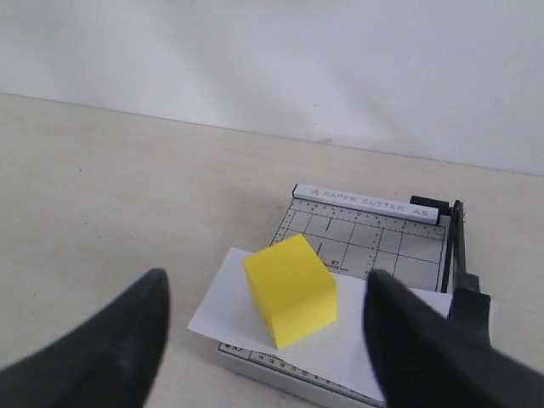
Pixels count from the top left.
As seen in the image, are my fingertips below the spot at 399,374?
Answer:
No
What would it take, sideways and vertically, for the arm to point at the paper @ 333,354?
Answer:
Right by 5.8 centimetres, down by 18.6 centimetres
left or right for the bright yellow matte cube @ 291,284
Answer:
Right
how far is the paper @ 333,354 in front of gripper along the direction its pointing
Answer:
Approx. 18.7 centimetres
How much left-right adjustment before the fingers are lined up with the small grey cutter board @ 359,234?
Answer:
Right by 10.3 centimetres
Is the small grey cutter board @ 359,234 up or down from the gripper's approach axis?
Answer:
Down
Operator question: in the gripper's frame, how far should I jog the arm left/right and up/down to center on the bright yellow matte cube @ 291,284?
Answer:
Right by 2.2 centimetres, down by 12.3 centimetres
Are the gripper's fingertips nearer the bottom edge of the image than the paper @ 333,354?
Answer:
No
